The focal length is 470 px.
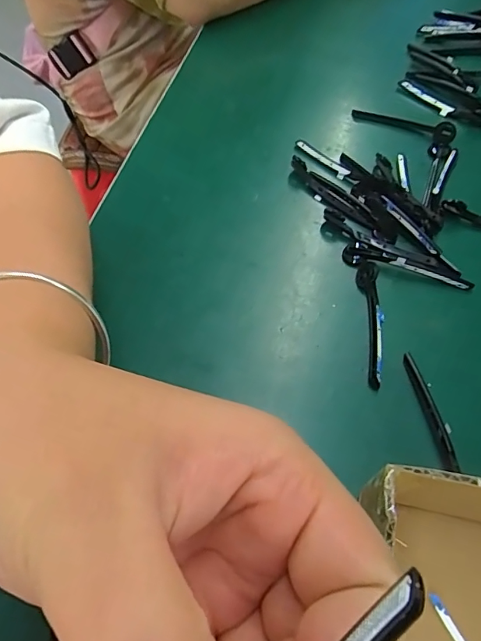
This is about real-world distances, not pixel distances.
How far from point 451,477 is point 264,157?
24.6cm

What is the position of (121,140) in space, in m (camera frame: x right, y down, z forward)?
(-0.179, -0.272, 0.703)

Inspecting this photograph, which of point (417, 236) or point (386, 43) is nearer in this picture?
point (417, 236)

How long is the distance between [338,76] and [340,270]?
196 millimetres

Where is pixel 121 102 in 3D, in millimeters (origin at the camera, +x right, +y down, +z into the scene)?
(-166, -306, 653)

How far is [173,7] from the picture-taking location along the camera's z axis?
0.403 meters

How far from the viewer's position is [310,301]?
265mm

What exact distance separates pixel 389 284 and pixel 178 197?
14.8 cm

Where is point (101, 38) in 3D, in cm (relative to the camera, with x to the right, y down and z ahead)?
(-18.4, -37.3, 61.5)

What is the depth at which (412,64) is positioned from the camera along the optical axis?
1.226 feet

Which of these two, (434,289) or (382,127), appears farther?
(382,127)

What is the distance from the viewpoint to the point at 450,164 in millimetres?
314

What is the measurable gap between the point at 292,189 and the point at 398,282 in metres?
0.097

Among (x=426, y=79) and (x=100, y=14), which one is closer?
(x=426, y=79)

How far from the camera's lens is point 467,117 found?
336mm

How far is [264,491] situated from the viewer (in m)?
0.102

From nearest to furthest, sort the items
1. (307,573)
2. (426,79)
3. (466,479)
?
(307,573), (466,479), (426,79)

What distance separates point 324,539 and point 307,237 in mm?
215

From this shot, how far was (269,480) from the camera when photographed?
102mm

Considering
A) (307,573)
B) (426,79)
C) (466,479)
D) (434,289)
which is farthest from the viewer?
(426,79)

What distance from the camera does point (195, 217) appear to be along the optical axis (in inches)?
11.98

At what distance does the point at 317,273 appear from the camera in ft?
0.907

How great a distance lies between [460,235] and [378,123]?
0.110 meters
